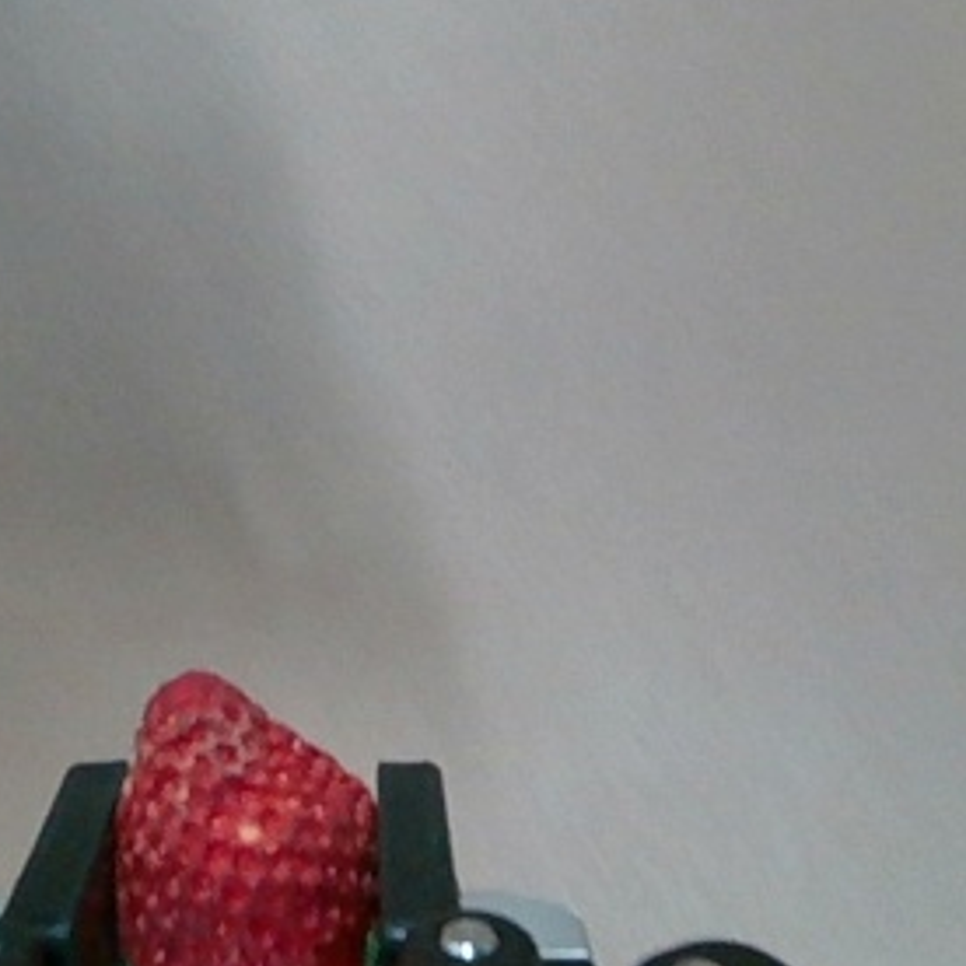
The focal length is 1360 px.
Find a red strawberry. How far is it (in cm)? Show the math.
Position in the image: (246, 831)
Edge pixels: (117, 861), (376, 861)
Size in pixels = 376 - 117 = 259 px
Physical size: about 2.6 cm
Depth = focal length * physical size / size in pixels = 1360 * 2.6 / 259 = 13.7 cm
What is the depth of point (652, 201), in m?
0.245
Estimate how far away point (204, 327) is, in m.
0.242
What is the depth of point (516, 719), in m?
0.233
